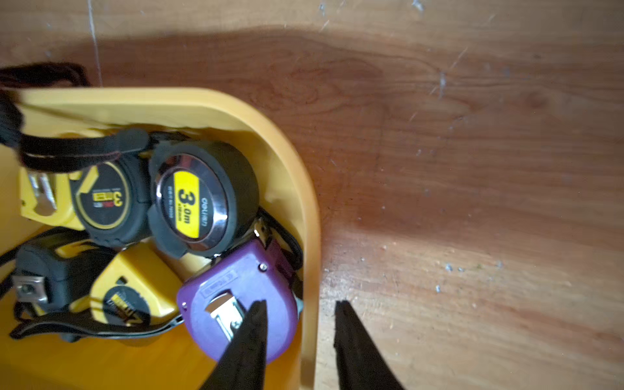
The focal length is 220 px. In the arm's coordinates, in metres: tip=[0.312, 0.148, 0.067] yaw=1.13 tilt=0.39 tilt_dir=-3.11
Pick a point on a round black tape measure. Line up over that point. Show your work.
Round black tape measure: pixel (204, 183)
Where the gripper would land: (306, 315)
Gap right in the image ≈ -0.053 m
Gap up in the image ≈ 0.052 m
Image right, in the arm's axes = (cos(yaw), sin(yaw)) = (cos(1.13), sin(1.13)) = (0.427, 0.904)
Image up, in the arm's axes = (-sin(yaw), cos(yaw)) = (-0.904, 0.427)
Move = gap right × image right + gap up × image up = -0.053 × (0.427, 0.904) + 0.052 × (-0.904, 0.427) = (-0.070, -0.026) m
Target = tip + move = (0.312, 0.148) + (-0.070, -0.026) = (0.242, 0.122) m
Length of the move = √((-0.070)² + (-0.026)²) = 0.075 m
Lined up already (within 0.02 m)? 0.075 ≥ 0.02, so no
